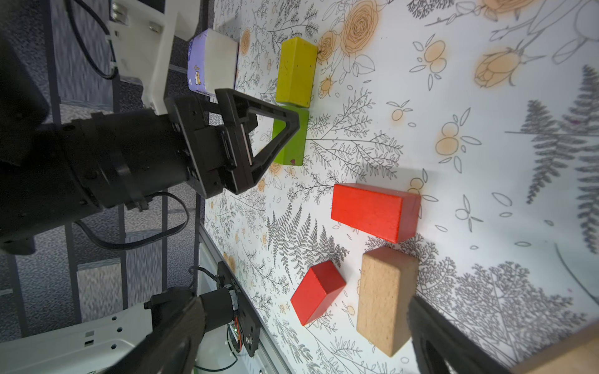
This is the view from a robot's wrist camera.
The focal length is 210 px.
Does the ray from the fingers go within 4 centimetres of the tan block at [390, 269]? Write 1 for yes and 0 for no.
0
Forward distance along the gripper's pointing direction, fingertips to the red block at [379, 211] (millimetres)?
It's 61 millimetres.
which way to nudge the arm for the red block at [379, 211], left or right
Easy: right.
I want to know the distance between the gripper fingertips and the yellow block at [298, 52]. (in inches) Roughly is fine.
Close to 9 inches.
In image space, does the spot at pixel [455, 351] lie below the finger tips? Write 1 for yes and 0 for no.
1.
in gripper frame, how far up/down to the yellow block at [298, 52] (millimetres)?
The gripper should go 109 millimetres up.
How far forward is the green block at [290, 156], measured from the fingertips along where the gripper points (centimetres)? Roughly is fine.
17 centimetres forward.
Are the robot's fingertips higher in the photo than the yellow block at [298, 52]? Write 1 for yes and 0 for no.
0.
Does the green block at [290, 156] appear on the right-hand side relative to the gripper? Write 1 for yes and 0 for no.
0
